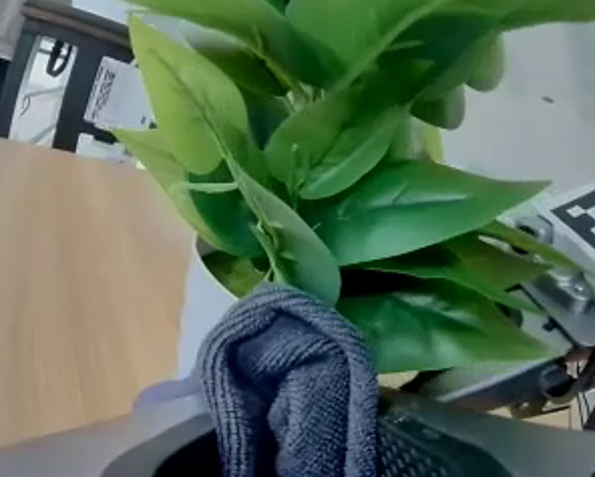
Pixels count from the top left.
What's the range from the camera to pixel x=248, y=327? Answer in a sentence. The camera is 0.081 metres from pixel x=248, y=327.
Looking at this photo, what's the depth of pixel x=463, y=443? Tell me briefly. Depth: 0.061 metres.
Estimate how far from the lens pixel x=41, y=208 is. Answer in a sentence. It's about 0.274 metres away.
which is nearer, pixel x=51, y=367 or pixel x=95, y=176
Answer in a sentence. It's pixel x=51, y=367.
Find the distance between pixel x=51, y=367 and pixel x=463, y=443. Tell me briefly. 0.198 metres
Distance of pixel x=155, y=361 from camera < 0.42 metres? yes
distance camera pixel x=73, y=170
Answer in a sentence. The depth is 0.410 metres.
